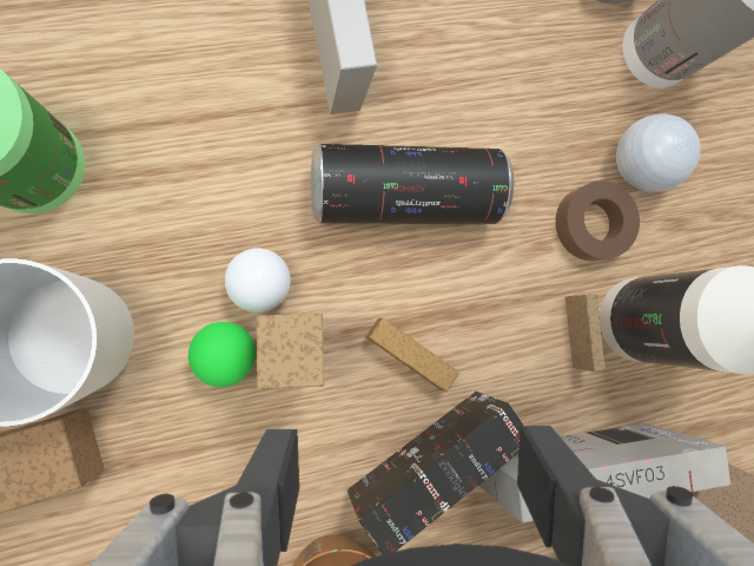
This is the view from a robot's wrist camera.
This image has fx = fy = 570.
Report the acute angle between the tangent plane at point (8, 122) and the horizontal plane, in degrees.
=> 53 deg
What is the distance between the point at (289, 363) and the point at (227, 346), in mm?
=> 92 mm
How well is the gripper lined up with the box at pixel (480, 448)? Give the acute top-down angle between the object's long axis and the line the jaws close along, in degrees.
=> 34 deg
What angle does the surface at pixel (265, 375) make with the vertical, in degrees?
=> 90 deg
